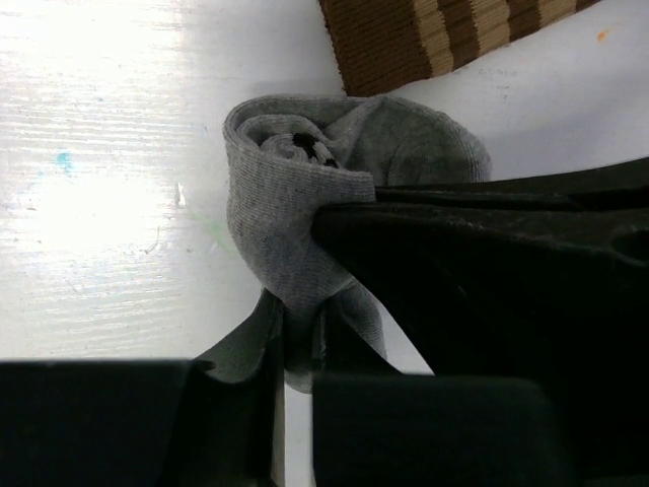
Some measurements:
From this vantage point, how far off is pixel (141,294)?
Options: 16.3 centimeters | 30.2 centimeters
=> 16.3 centimeters
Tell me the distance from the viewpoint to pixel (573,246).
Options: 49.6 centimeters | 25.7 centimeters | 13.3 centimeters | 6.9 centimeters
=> 6.9 centimeters
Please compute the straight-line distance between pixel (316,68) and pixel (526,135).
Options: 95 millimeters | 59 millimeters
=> 95 millimeters
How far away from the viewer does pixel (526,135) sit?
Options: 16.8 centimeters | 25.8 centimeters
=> 16.8 centimeters
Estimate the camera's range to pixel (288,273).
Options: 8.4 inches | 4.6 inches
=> 4.6 inches
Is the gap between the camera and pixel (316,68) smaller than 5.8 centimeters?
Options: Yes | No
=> No
